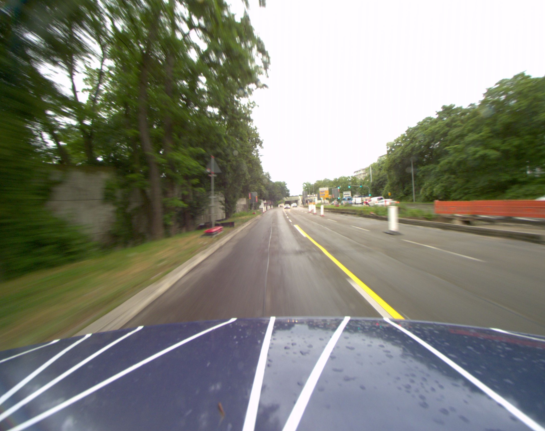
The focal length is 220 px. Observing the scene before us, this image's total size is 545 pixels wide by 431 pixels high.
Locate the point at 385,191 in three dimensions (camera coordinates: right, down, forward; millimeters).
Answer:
(30261, -6435, 58437)

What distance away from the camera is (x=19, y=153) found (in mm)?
5142

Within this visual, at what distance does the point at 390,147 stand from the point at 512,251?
5469 cm

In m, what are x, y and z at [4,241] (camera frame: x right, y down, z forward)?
(-6.98, 0.66, 5.82)

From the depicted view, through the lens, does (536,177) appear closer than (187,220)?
No

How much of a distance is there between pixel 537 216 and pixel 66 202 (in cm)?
2260

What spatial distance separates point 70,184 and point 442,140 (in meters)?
53.7

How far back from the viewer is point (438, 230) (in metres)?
11.9

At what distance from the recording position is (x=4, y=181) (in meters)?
5.64

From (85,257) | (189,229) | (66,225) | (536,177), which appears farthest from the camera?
(536,177)

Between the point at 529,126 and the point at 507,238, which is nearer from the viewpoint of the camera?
the point at 507,238

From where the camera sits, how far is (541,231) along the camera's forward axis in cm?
1054

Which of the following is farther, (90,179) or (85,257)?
(90,179)

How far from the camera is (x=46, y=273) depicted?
681 centimetres

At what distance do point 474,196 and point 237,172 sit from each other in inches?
1356

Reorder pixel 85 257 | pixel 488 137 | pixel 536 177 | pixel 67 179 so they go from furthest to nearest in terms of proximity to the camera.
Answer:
pixel 488 137
pixel 536 177
pixel 67 179
pixel 85 257

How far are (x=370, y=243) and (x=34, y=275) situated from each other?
1123 centimetres

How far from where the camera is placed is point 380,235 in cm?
1071

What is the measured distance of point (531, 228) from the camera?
36.4 ft

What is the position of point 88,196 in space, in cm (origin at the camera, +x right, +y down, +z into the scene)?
(-816, -87, 977)

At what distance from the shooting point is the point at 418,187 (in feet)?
161

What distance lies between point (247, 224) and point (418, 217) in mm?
13122

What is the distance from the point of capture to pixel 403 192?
52.9 m
